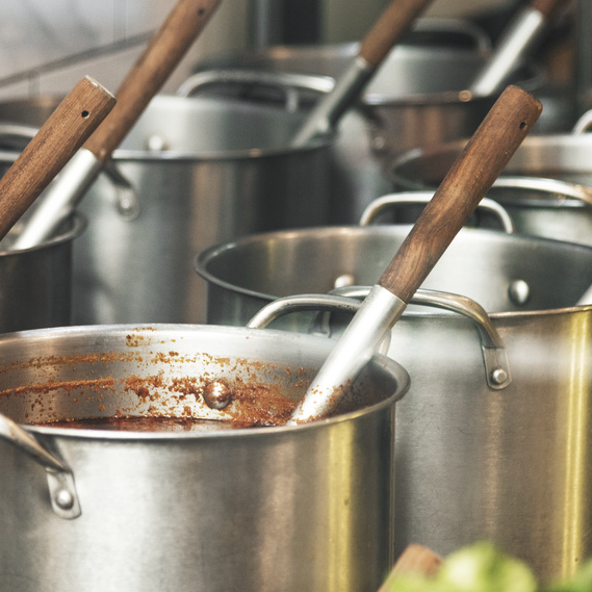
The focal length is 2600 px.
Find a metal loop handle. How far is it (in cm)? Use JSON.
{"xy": [421, 298], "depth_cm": 159.3}
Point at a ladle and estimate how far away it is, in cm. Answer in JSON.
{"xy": [421, 248], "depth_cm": 156.8}
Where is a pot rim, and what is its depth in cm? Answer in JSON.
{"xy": [162, 435], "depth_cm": 137.9}
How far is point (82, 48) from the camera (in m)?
2.514
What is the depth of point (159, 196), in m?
1.956
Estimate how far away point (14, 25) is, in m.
2.386
